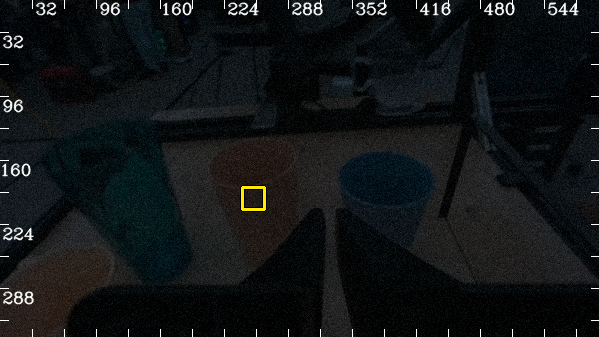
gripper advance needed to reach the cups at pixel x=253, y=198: 0.124 m
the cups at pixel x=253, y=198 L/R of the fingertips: Left
